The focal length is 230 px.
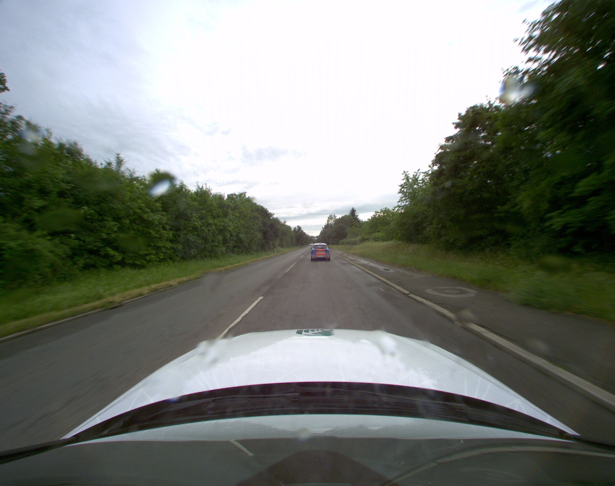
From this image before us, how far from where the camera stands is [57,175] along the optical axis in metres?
9.91

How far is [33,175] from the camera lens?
9.49m

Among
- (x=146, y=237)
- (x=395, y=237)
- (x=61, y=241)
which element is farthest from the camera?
(x=395, y=237)

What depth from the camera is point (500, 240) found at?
10.7m

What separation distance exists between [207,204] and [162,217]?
618cm

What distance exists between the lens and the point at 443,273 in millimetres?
8800

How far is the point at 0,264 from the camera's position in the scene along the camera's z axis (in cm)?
754

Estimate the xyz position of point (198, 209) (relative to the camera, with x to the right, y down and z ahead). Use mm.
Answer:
(-10515, -2969, 21361)

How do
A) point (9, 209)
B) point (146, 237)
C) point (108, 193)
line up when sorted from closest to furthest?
point (9, 209), point (108, 193), point (146, 237)

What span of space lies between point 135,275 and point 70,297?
5.44m

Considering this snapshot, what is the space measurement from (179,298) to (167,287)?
2417 millimetres

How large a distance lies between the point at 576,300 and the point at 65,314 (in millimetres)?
11115

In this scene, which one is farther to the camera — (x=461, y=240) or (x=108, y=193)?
(x=108, y=193)

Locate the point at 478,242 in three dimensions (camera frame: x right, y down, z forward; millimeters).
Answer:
(9053, 58, 12514)

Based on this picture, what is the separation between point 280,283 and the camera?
29.9 feet

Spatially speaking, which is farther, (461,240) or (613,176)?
(461,240)

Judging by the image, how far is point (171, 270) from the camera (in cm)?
1493

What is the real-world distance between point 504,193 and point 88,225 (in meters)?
21.0

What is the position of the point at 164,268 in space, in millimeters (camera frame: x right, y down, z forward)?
(-9884, 1773, 15421)

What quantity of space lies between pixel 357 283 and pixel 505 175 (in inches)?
325

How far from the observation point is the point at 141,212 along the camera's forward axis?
46.6 feet

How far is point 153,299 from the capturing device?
752 centimetres

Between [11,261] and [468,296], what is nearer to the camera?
[468,296]
